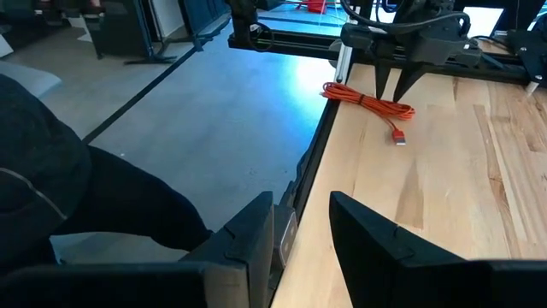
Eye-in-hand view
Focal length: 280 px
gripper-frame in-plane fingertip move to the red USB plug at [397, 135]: 0.16 meters to the right / 0.06 meters down.
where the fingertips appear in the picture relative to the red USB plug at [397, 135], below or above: Below.
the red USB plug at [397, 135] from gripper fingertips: 0.34 meters.
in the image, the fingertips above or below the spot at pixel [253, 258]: Above.
